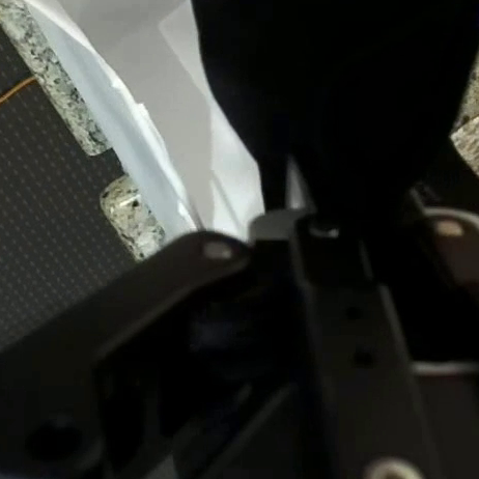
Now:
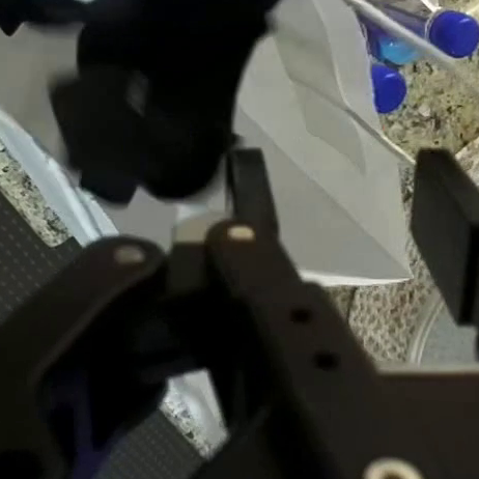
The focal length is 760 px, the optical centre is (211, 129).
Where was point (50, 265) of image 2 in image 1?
[84, 174]
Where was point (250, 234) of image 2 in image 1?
on the gripper
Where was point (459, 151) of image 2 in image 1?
[478, 117]
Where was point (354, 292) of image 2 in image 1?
hidden
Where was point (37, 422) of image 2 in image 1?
on the gripper
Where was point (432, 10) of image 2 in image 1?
out of view
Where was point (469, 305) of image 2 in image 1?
on the gripper
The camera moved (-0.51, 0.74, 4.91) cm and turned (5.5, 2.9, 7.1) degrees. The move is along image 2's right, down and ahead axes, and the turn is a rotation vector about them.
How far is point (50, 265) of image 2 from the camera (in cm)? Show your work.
In image 1: (84, 174)
Lens distortion: small
Without the rotation = (84, 174) rotated by (-5.5, -2.9, -7.1) degrees = (54, 267)
Disparity in x = 54 - 50 = 4 px, too small to triangulate
Estimated depth ≈ 160.0 cm
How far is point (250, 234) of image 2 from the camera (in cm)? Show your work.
In image 1: it moves with the camera, so can't triangulate
Estimated depth ≈ 12.8 cm
